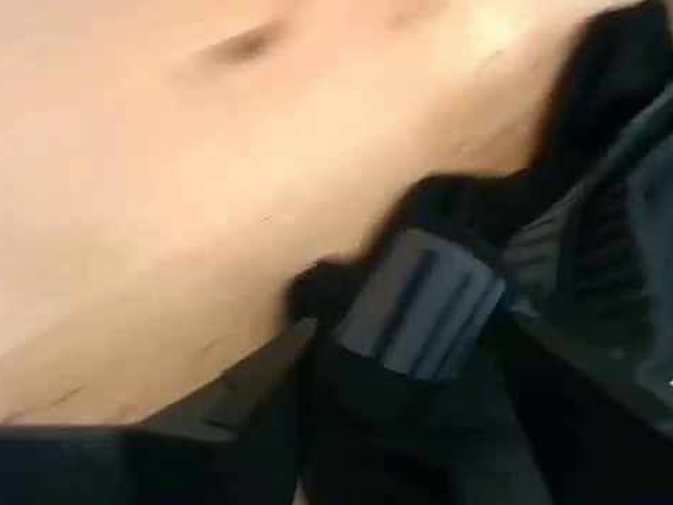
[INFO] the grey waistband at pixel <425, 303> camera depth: 0.095m
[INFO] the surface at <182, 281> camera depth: 0.135m
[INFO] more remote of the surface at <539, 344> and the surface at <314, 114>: the surface at <314, 114>
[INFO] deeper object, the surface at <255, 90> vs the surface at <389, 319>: the surface at <255, 90>
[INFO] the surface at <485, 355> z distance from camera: 0.104m
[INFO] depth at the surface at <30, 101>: 0.120m
